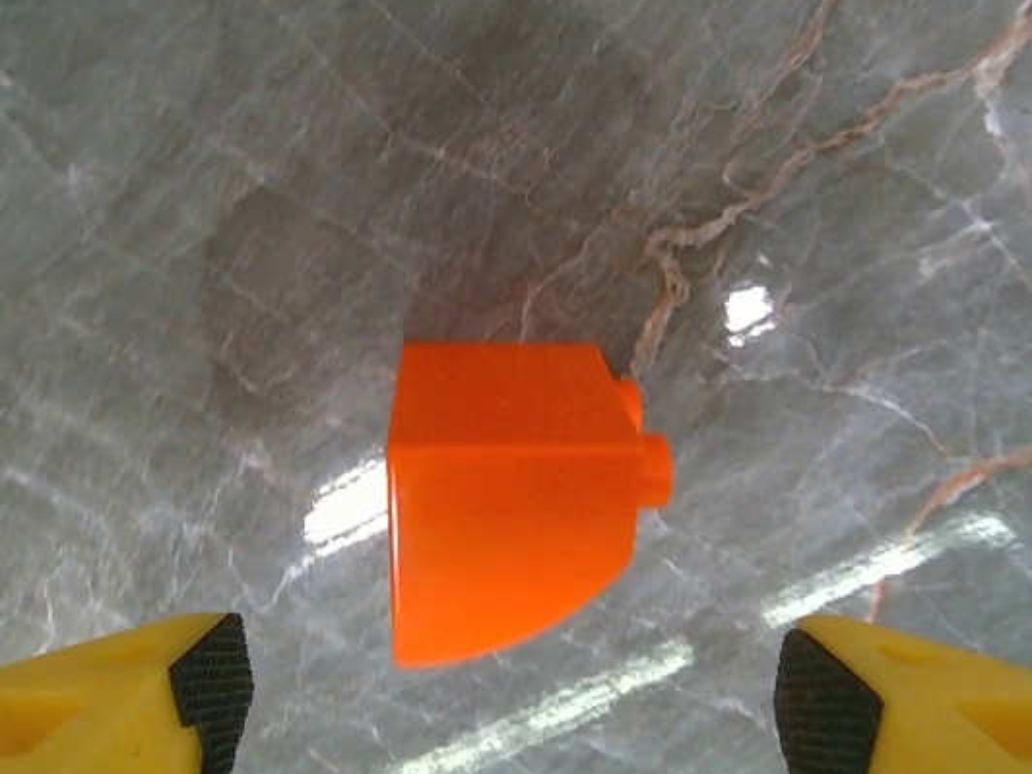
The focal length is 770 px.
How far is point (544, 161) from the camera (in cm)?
10.2
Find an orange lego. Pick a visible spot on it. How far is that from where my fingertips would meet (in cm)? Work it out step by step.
Where the fingertips would meet: pixel (512, 648), depth ≈ 9.4 cm
Orange lego: pixel (522, 466), depth ≈ 8.4 cm
Forward = object depth − fingertip depth = 8.4 − 9.4 = -1.0 cm
Right of the fingertips ≈ 0.1 cm
Down from the fingertips ≈ -2.4 cm
Straight-line distance = √(forward² + right² + down²) = √((-1.0)² + 0.1² + (-2.4)²) = 2.6 cm
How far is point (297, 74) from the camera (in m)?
0.096
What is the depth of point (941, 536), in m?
0.130
